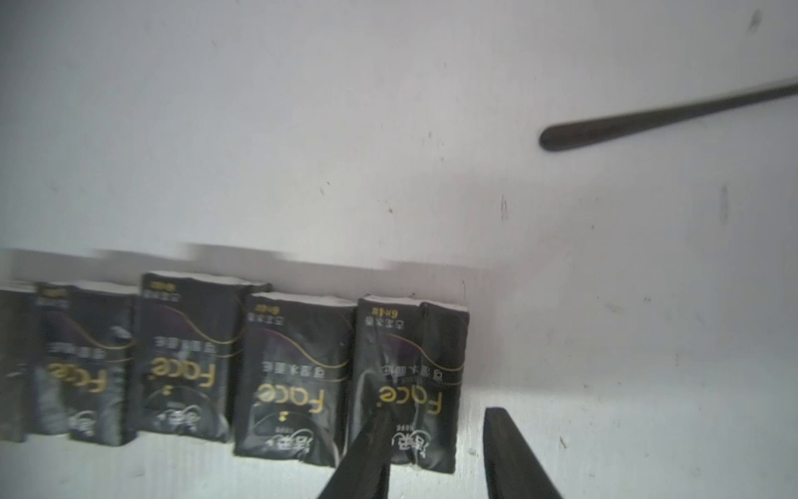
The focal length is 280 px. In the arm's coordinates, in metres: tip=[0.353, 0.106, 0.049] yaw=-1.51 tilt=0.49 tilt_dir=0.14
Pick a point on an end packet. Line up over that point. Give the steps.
End packet: at (414, 380)
Going straight down, the gripper lands at: (426, 402)
Gap right in the image ≈ -0.005 m
Gap up in the image ≈ 0.008 m
Image right, in the arm's axes = (cos(yaw), sin(yaw)) = (cos(-1.51), sin(-1.51)) = (0.061, -0.998)
Image up, in the arm's axes = (-sin(yaw), cos(yaw)) = (0.998, 0.061)
Move = gap right * image right + gap up * image up = -0.005 * (0.061, -0.998) + 0.008 * (0.998, 0.061) = (0.008, 0.005) m
Target = tip + move = (0.353, 0.106) + (0.008, 0.005) = (0.361, 0.111) m
Length of the move = sqrt(0.008^2 + 0.005^2) = 0.009 m
Lined up to begin with (within 0.02 m)? 0.009 < 0.02, so yes
